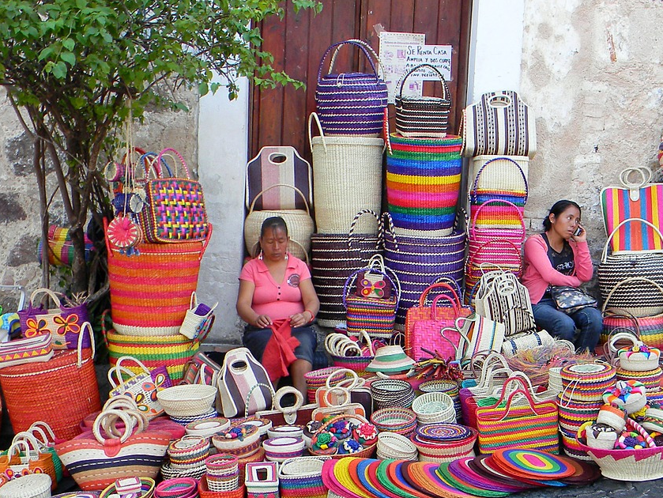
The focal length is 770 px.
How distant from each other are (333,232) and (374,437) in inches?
64.5

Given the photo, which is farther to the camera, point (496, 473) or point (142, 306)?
point (142, 306)

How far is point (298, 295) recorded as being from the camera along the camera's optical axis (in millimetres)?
4493

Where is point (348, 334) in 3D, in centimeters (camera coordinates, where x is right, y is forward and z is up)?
(10, 462, -51)

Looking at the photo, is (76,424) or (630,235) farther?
(630,235)

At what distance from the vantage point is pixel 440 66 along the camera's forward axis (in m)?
5.20

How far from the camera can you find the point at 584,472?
3.27 m

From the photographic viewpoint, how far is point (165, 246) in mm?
4098

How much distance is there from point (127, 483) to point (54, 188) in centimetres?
218

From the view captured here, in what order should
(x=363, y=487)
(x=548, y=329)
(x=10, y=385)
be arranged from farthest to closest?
(x=548, y=329) → (x=10, y=385) → (x=363, y=487)

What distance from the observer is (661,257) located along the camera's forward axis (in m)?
4.72

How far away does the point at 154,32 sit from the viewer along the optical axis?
12.1ft

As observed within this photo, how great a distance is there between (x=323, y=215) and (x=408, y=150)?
68 cm

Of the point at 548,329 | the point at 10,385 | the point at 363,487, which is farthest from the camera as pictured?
the point at 548,329

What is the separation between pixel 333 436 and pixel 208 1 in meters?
2.16

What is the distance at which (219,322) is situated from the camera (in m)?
4.93

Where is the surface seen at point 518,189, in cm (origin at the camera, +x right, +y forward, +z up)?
(116, 475, 37)

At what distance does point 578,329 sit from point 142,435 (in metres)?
2.58

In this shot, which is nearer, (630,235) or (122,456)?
(122,456)

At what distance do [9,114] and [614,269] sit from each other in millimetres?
3808

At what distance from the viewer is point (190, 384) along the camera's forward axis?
3.95m

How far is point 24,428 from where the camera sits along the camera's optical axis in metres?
3.86

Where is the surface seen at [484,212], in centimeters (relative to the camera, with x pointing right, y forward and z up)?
(94, 470, 22)
